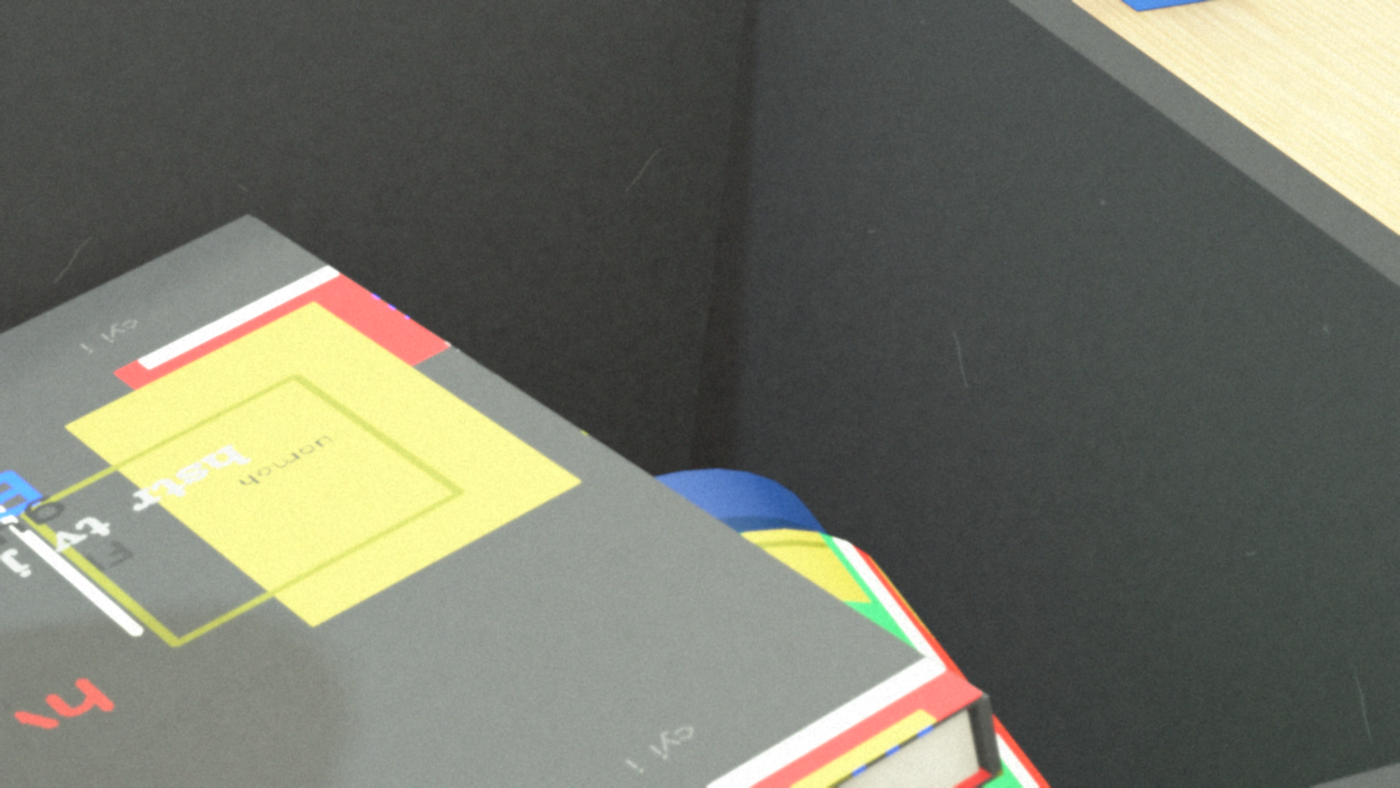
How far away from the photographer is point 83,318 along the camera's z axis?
62.6cm

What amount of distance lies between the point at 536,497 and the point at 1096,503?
0.122m

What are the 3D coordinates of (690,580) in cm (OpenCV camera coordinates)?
(-0.1, 2.6, 52.7)

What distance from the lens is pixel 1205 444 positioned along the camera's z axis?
0.607 metres

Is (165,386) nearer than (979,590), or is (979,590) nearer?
(165,386)

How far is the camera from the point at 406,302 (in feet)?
2.307

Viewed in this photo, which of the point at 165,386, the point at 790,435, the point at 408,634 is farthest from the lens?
the point at 790,435

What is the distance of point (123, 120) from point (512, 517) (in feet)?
0.464

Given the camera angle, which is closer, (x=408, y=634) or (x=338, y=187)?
(x=408, y=634)

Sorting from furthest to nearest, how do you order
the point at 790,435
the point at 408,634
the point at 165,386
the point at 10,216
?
the point at 790,435, the point at 10,216, the point at 165,386, the point at 408,634

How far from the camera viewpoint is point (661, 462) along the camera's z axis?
754mm

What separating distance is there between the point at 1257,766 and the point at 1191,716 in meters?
0.017

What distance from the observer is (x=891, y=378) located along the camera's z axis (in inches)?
27.03

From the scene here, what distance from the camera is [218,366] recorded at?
604mm

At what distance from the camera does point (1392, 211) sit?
8.954 ft

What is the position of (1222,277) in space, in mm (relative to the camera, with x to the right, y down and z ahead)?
(81, -18, 596)

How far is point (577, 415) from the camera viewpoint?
0.737m

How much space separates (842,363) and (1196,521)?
106mm

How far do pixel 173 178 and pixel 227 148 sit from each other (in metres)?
0.011

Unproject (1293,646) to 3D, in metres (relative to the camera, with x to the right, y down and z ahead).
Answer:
(0.092, 0.039, 0.596)

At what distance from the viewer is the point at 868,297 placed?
0.689 metres

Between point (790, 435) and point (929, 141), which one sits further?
point (790, 435)

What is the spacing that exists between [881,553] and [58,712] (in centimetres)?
20.9
